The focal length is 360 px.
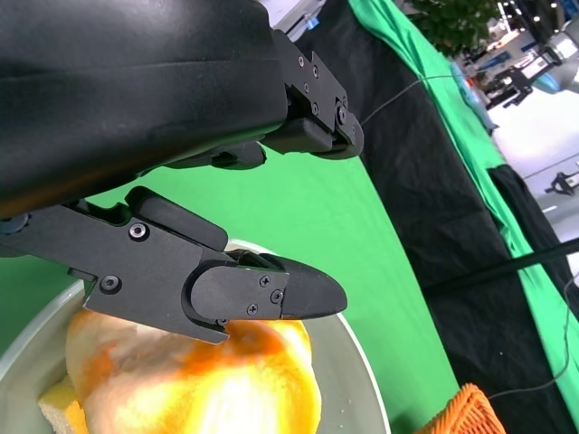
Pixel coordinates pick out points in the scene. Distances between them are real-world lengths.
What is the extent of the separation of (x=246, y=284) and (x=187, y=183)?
0.219 meters

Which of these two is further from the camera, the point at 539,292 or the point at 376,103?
the point at 376,103

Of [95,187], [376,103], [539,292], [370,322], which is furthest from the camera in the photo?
[376,103]

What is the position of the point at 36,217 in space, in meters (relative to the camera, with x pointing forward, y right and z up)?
(0.076, -0.057, 0.000)

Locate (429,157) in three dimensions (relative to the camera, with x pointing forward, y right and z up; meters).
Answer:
(0.824, 0.312, 0.140)

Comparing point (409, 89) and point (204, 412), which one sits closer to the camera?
point (204, 412)

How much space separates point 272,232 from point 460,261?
0.583 metres

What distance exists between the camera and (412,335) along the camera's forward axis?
1.497 feet

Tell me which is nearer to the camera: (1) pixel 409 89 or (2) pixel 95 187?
(2) pixel 95 187

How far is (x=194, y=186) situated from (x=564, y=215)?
1.638m

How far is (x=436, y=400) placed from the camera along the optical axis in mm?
429

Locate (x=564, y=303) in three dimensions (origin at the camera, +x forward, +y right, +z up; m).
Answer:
(0.857, 0.661, -0.210)

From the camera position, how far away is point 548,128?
1661mm

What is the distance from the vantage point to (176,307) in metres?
0.097

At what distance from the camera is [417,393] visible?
406 millimetres

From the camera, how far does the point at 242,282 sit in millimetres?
107

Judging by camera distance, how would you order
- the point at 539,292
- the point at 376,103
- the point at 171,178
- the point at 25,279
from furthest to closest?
1. the point at 376,103
2. the point at 539,292
3. the point at 171,178
4. the point at 25,279

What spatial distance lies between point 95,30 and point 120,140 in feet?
0.062

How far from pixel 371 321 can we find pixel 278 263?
319mm

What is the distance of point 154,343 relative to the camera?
0.421 ft

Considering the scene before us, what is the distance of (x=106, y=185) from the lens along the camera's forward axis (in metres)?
0.072

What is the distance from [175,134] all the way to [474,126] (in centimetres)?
135.7

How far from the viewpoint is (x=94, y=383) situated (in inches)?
4.65
